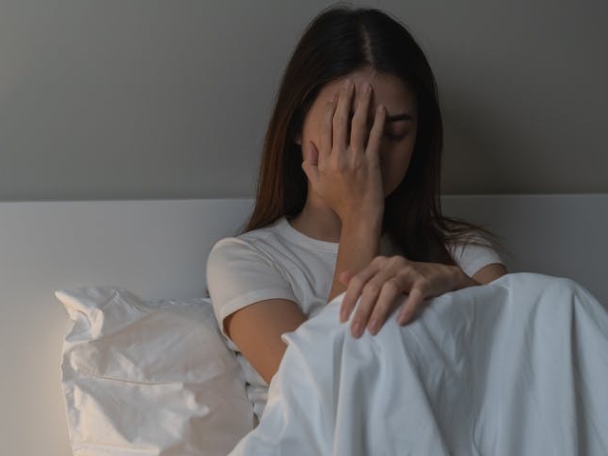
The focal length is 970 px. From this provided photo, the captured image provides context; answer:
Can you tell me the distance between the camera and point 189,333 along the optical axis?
60.0 inches

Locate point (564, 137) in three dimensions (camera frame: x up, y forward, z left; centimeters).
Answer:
(20, 214, -58)

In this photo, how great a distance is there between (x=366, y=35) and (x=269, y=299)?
1.49ft

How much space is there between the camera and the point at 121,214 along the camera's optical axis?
64.6 inches

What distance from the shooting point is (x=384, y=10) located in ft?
6.46

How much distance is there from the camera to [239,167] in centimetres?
186

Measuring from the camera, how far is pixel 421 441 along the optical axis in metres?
1.05

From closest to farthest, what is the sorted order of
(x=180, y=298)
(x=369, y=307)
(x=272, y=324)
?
(x=369, y=307), (x=272, y=324), (x=180, y=298)

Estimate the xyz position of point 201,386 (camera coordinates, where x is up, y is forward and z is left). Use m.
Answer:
(-0.24, 1.48, 0.16)

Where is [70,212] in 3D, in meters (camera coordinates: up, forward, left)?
(0.03, 1.60, 0.39)

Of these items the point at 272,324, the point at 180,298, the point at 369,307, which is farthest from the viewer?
the point at 180,298

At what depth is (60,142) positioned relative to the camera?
1.71 metres

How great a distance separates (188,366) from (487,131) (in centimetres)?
92

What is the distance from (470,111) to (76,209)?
0.89 metres

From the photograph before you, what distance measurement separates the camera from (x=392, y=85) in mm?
1545

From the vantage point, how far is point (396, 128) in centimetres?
156

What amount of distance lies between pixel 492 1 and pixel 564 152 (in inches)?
14.7

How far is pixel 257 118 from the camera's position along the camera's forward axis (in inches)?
73.4

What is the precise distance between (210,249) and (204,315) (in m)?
0.18

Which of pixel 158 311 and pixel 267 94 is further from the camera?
pixel 267 94

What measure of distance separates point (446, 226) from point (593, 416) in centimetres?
66
